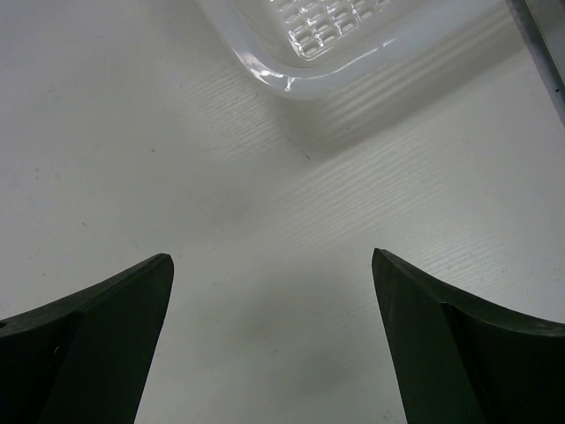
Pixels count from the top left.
**Teleop check — nudging the hand 200 mm forward, would it still be short of the white plastic basket near (x=291, y=81)?**
No

**How far must the arm move sideways so the gripper is aligned with the white plastic basket near (x=291, y=81) in mm?**
9 mm right

